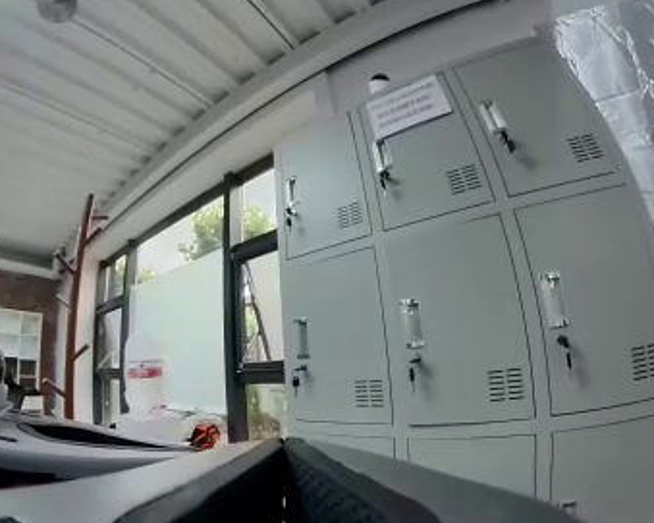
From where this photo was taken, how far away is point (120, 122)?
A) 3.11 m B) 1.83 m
B
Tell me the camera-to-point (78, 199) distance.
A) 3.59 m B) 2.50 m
B
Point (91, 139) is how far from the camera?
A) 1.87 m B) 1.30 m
A
